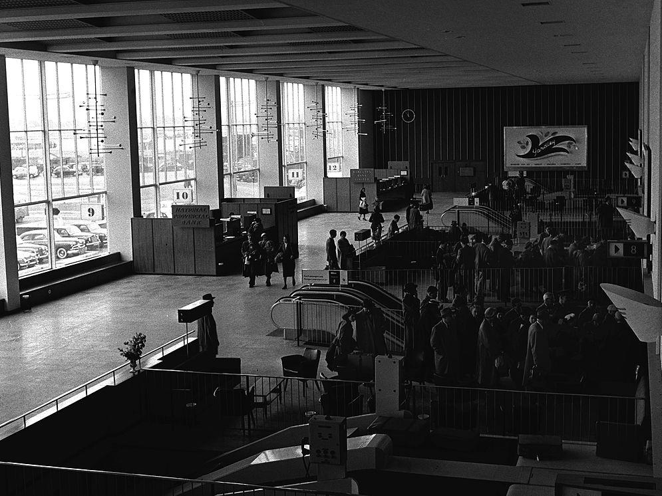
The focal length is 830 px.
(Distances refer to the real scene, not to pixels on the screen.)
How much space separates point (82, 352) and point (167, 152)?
15.6 metres

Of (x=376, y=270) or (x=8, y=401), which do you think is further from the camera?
(x=376, y=270)

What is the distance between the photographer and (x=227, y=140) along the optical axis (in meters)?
37.3

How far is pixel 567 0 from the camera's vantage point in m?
10.5

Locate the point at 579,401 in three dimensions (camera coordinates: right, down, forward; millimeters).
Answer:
(3998, 2471, 13403)

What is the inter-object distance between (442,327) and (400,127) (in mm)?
39732

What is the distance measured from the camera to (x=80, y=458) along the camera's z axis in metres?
12.7

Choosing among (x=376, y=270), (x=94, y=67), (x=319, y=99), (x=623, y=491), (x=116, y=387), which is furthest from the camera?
(x=319, y=99)

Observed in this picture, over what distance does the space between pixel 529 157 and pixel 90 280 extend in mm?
30828

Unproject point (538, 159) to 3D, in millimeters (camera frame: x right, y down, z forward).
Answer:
(12129, -5189, 48608)

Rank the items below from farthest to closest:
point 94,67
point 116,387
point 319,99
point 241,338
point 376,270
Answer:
point 319,99
point 94,67
point 376,270
point 241,338
point 116,387

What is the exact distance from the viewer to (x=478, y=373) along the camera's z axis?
13862mm

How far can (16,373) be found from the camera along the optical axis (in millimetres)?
15962

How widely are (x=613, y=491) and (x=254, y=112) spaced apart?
110ft

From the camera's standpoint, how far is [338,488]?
9125 mm

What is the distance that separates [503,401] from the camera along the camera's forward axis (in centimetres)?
1298

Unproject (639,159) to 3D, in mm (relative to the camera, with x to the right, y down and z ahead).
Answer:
(7047, -2027, 18993)

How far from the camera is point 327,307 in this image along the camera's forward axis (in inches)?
718

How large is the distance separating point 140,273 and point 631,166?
1632 centimetres

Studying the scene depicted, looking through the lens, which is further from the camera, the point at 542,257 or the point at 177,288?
the point at 177,288

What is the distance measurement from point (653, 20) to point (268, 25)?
693cm

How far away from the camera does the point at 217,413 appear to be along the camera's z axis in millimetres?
14490

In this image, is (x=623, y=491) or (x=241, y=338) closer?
(x=623, y=491)
